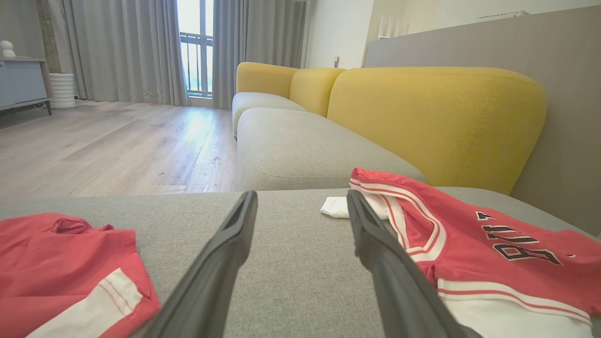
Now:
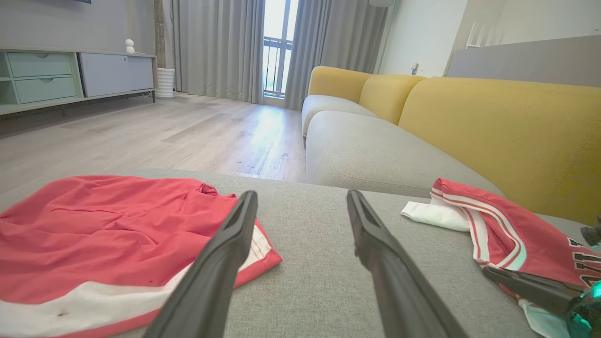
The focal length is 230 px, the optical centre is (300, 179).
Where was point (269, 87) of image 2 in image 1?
[193, 87]
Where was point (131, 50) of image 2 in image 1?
[11, 54]
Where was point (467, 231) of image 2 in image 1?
[386, 218]
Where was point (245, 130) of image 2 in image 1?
[168, 136]
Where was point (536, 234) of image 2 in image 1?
[447, 212]
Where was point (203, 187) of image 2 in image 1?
[60, 223]
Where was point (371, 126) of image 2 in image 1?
[299, 120]
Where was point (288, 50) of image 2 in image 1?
[209, 47]
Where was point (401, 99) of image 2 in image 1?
[326, 91]
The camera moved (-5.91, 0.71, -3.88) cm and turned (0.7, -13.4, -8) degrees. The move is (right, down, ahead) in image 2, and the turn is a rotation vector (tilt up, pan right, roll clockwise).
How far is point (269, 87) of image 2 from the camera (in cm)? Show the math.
Same point in image 1: (193, 87)
Lens distortion: small
With the camera's turn undone = (193, 87) rotated by (-0.7, 13.4, 8) degrees = (265, 87)
Parallax in x = 265 - 269 = -4 px, too small to triangulate
Depth ~ 361.6 cm
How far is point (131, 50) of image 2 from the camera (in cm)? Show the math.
Same point in image 1: (11, 54)
Lens distortion: too large to triangulate
Depth ~ 226.3 cm
